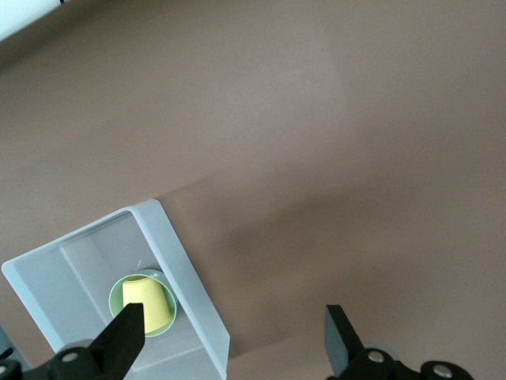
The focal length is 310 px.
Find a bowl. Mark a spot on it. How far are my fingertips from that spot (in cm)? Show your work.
Where the fingertips would meet: at (236, 309), depth ≈ 16.4 cm
Bowl: at (118, 294), depth ≈ 55.0 cm
Forward = object depth − fingertip depth = 55.0 − 16.4 = 38.6 cm
Right of the fingertips ≈ -23.6 cm
Down from the fingertips ≈ 12.1 cm
Distance = √(forward² + right² + down²) = √(38.6² + (-23.6)² + 12.1²) = 46.8 cm
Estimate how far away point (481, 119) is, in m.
0.456
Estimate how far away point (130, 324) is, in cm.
13.4
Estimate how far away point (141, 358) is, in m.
0.605
